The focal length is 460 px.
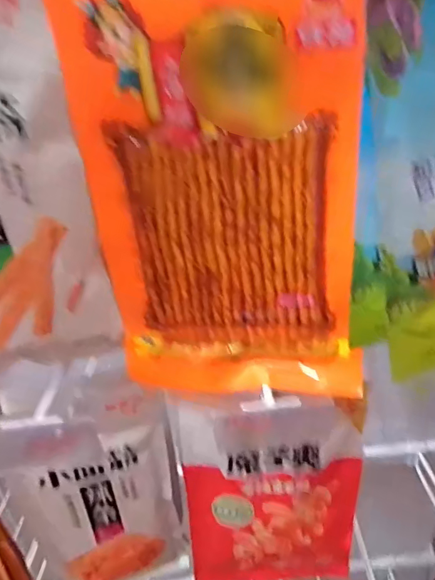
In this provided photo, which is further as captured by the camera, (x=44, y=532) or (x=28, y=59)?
(x=44, y=532)

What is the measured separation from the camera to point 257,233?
294 millimetres

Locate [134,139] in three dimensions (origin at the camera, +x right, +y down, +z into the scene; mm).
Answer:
(-48, -89, 286)

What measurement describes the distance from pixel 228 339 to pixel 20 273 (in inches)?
5.49

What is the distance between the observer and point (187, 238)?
306mm

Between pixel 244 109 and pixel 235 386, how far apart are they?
18.8 cm

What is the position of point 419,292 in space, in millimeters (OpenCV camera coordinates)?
(109, 2, 240)

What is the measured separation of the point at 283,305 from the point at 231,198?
7.8cm

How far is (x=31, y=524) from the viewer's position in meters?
0.442

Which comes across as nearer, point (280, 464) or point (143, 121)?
point (143, 121)

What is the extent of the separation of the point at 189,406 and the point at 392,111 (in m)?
0.256

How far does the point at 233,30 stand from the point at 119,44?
0.064 m

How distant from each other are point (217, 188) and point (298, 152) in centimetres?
5.4

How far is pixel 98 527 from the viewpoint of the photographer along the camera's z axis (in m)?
0.422

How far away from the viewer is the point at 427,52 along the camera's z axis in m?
0.214

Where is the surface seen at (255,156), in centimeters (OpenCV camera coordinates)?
(2.3, -7.9, 27.4)

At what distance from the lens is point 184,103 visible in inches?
10.64

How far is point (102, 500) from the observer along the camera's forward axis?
0.411 metres

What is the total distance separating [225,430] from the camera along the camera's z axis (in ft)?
1.229

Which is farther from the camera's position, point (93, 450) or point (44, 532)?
point (44, 532)

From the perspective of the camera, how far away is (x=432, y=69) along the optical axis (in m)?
0.217

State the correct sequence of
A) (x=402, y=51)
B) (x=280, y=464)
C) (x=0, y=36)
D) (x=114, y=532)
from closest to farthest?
(x=402, y=51) → (x=0, y=36) → (x=280, y=464) → (x=114, y=532)

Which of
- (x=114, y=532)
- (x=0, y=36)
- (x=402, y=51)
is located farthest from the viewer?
(x=114, y=532)
